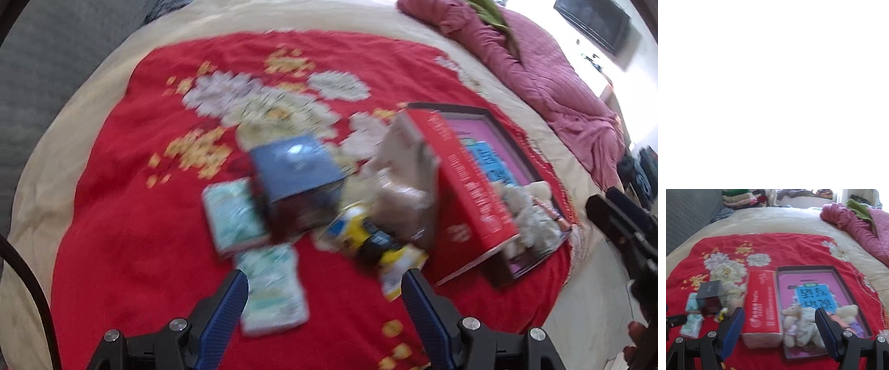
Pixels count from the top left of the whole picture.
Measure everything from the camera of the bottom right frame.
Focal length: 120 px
1. How much extra distance from the camera does the cream cover @ (783, 220) have compared with the dark tray @ (816, 278)?
~619 millimetres
2. How far away does the point at (802, 233) sit from the point where this was shot?
~777 millimetres
3. Give me the depth of the dark box @ (710, 295).
~295 millimetres
4. Tell me: the pale scrunchie @ (809, 329) or the cream bear @ (847, 310), which is nearer the camera?
The pale scrunchie
5. The red floral blanket @ (783, 248): how much farther than the point at (862, 292)?
~234 millimetres
6. The red tissue pack @ (761, 306) — depth?
~245 millimetres
7. Camera-wise, the point at (837, 192) or the point at (816, 262), which is closer?
The point at (816, 262)
8. Does the point at (799, 345) appear deeper in the image than the point at (872, 228)? Yes or no?
No
